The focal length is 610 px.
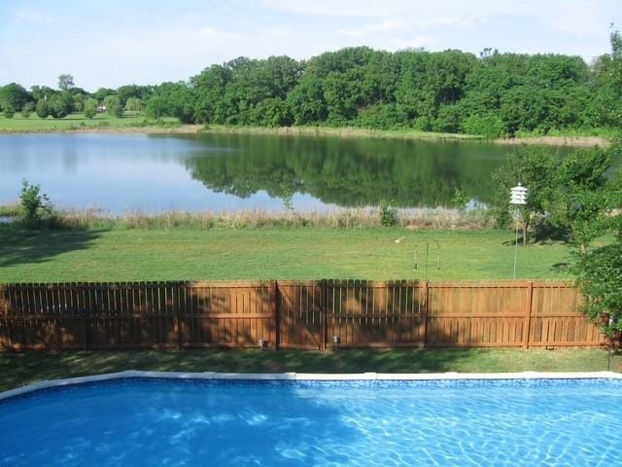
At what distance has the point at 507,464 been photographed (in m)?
9.65

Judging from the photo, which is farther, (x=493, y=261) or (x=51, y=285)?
(x=493, y=261)

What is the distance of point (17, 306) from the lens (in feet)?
41.5

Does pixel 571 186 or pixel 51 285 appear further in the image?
pixel 571 186

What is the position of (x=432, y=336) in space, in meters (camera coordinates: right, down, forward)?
(2.61, 2.19, 13.04)

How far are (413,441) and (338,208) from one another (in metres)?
22.0

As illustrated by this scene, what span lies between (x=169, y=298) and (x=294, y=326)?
2673 millimetres

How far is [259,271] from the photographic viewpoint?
18953 mm

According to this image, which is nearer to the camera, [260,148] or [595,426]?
[595,426]

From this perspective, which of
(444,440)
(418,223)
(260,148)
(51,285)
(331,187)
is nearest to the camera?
(444,440)

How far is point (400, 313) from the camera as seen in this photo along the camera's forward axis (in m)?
12.8

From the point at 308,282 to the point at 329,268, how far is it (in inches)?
278

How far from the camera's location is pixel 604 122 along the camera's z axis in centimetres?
1179

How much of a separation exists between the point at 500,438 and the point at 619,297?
353 centimetres

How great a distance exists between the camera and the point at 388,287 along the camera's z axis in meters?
12.8

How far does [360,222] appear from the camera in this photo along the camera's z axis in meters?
27.8

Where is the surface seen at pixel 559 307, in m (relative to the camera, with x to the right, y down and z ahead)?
(5.30, 1.59, 13.01)

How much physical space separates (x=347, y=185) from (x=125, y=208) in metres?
17.4

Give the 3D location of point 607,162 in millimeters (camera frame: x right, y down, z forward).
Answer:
(9022, -2141, 18531)

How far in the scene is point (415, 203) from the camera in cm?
3800

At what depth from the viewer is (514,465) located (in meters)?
9.62

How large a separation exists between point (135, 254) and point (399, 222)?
12.0 meters

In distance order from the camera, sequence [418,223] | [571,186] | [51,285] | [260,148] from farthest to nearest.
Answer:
1. [260,148]
2. [418,223]
3. [571,186]
4. [51,285]
